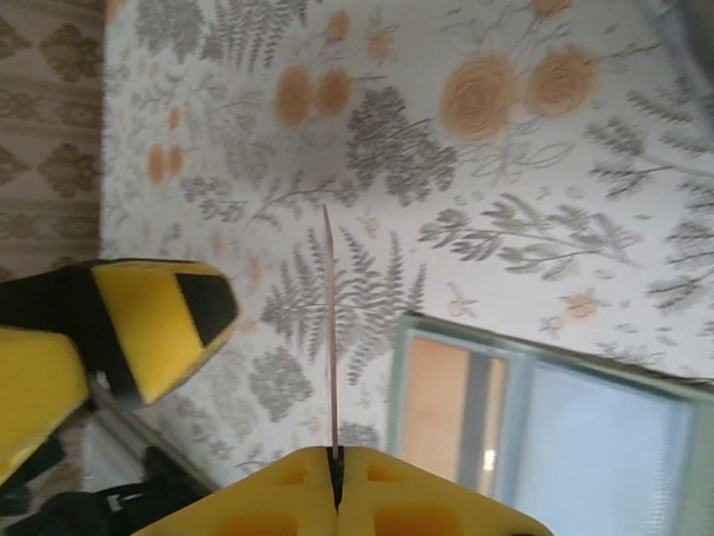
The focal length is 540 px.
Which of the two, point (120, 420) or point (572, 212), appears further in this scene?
point (120, 420)

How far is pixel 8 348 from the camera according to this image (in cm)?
11.2

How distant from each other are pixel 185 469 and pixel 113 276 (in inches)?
14.06

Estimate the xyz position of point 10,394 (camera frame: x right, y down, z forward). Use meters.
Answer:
(-0.074, 0.027, 0.111)

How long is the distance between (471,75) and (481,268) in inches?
3.77

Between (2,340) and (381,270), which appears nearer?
(2,340)

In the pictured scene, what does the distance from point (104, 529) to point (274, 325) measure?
0.210 metres

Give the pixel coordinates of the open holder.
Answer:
(575, 463)

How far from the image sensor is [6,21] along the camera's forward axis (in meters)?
0.581

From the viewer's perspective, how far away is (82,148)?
66.0cm

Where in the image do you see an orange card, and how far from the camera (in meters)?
(434, 415), 0.285 meters

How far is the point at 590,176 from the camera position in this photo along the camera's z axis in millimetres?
232

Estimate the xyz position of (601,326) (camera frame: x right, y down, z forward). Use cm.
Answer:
(10.3, 2.5, 23.1)

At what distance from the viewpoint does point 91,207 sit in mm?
678

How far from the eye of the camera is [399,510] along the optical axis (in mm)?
71

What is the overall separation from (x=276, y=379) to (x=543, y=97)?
25.9 cm

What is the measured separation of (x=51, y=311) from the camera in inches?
7.88

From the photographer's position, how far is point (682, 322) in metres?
0.210

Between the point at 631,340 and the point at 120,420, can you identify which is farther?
the point at 120,420
